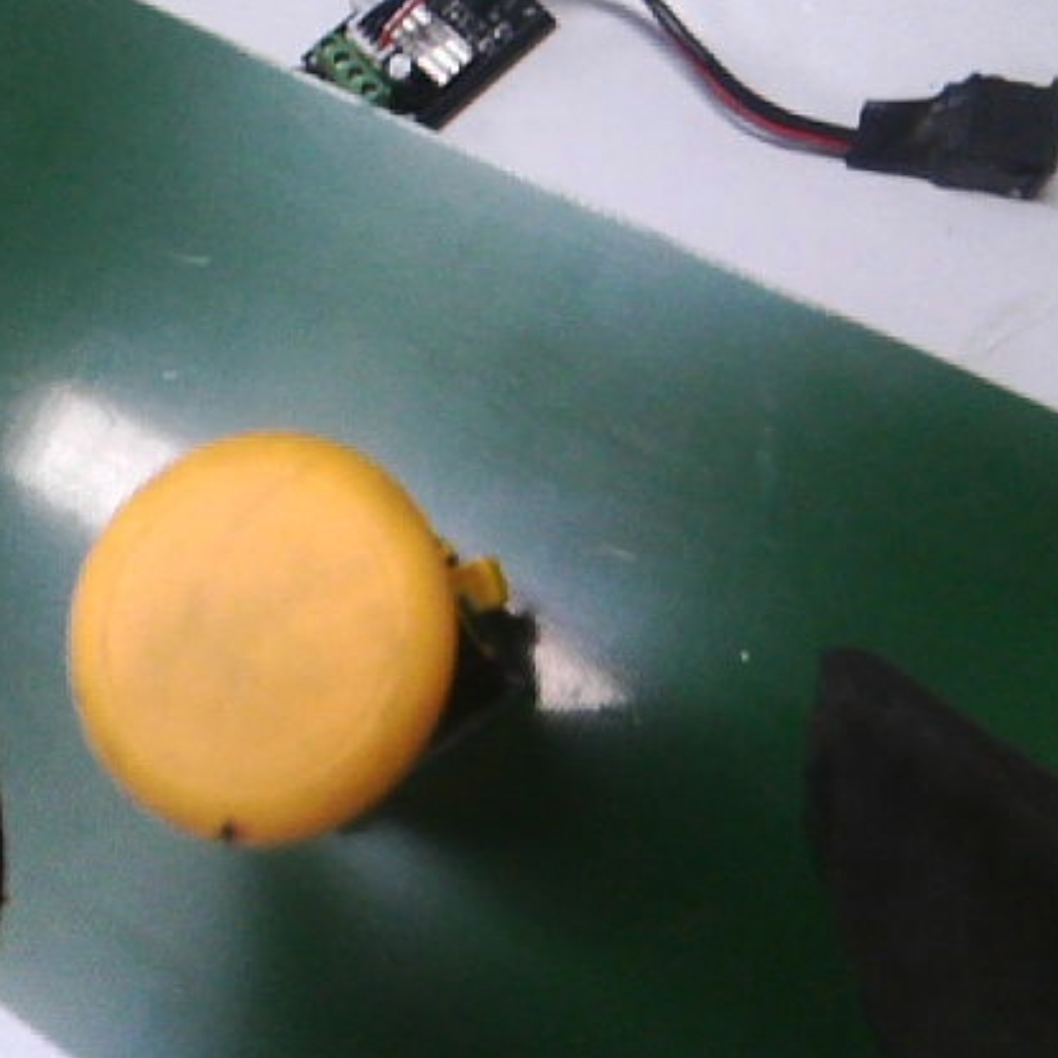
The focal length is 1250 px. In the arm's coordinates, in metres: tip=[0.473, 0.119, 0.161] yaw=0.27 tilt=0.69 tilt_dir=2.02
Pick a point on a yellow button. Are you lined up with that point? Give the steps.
Yellow button: pixel (263, 602)
Spot straight below the gripper: (422, 766)
Gap right in the image ~ -0.015 m
Gap up in the image ~ 0.014 m
Image right, in the arm's axes = (cos(yaw), sin(yaw)) = (cos(0.27), sin(0.27)) = (0.964, 0.267)
Image up, in the arm's axes = (-sin(yaw), cos(yaw)) = (-0.267, 0.964)
Move = gap right * image right + gap up * image up = -0.015 * (0.964, 0.267) + 0.014 * (-0.267, 0.964) = (-0.018, 0.009) m
New position = tip + move = (0.473, 0.119) + (-0.018, 0.009) = (0.455, 0.128) m
Distance to move = sqrt((-0.018)**2 + 0.009**2) = 0.02012 m
Lined up (within 0.02 m)? 0.02012 >= 0.02, so no
